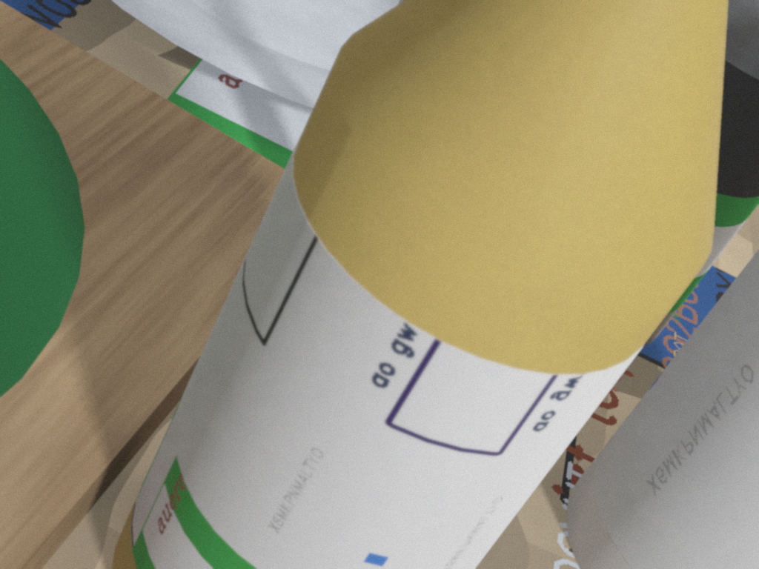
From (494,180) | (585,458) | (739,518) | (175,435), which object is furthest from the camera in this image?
(585,458)

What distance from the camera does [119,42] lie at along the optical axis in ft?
1.327

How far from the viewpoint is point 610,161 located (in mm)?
169

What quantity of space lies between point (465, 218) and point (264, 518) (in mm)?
71

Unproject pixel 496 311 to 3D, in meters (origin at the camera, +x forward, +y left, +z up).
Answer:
(0.175, -0.016, -0.004)

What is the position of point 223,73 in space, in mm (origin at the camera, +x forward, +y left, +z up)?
(416, 52, 70)

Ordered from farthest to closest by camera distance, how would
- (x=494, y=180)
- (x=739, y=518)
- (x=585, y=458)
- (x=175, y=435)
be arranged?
(x=585, y=458) → (x=739, y=518) → (x=175, y=435) → (x=494, y=180)

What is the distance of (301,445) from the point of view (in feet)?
0.655

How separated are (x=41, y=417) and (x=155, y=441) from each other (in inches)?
1.40

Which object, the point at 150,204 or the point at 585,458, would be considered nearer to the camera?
the point at 150,204

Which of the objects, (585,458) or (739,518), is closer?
(739,518)

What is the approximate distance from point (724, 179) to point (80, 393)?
0.187 m

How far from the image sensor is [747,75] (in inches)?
12.95

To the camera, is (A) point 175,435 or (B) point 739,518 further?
(B) point 739,518

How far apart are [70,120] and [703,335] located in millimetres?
174

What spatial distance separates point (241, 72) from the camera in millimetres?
388

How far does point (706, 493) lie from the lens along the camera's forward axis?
11.03 inches

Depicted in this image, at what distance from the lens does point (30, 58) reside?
350mm

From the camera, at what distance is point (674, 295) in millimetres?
186

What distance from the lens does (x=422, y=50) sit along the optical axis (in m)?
0.175

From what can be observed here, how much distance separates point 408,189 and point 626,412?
0.216 meters

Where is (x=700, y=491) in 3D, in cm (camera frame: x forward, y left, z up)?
(28.1, -7.2, -4.7)

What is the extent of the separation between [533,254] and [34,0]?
0.924 ft
